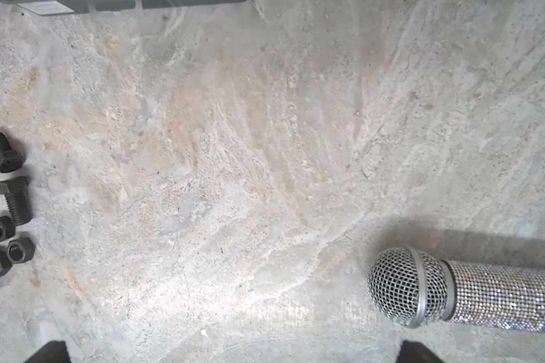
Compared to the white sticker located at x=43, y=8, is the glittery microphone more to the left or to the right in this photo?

right

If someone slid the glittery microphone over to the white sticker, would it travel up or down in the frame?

up

